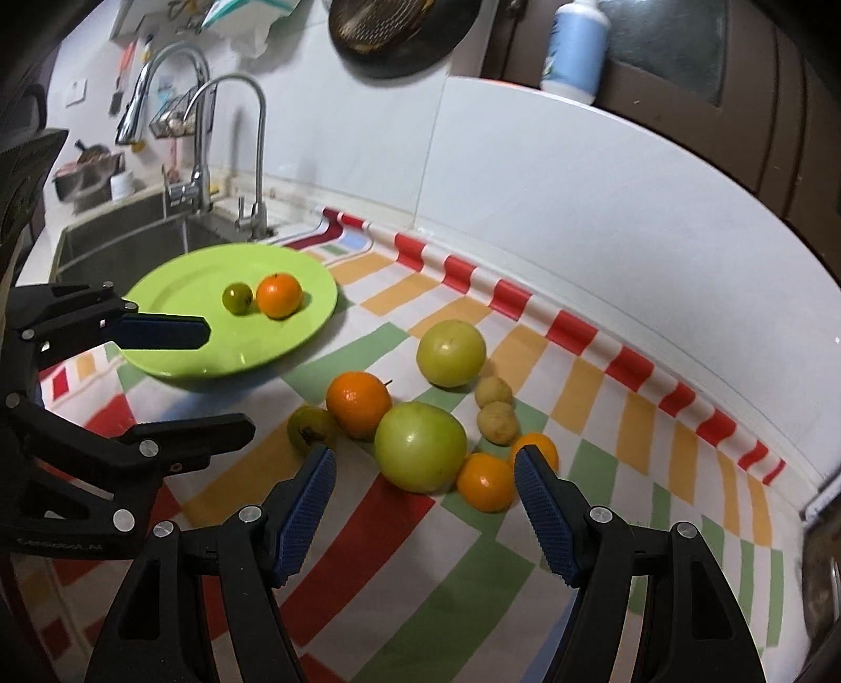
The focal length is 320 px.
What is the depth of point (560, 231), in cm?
28.8
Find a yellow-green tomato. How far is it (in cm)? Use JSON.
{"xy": [237, 297], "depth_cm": 23.9}
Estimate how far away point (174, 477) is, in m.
0.14
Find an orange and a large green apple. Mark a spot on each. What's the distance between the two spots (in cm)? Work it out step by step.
Orange: pixel (357, 397), depth ≈ 17.6 cm
Large green apple: pixel (419, 442), depth ≈ 15.4 cm
Offset across the image ≈ 3.9 cm
Depth offset = 17.6 − 15.4 = 2.2 cm
Straight-line distance = √(offset across the image² + depth offset²) = √(3.9² + 2.2²) = 4.5 cm
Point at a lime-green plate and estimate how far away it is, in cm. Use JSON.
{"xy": [188, 285], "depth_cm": 26.5}
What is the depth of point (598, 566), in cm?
5.4
